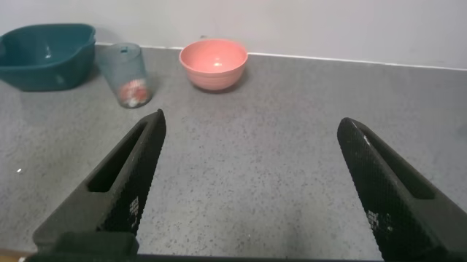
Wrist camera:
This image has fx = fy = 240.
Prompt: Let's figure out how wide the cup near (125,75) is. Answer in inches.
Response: about 2.8 in

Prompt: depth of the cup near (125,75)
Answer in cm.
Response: about 43.8 cm

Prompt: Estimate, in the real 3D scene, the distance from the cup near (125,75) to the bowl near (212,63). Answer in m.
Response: about 0.216 m

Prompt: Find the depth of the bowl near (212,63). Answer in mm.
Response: about 580 mm

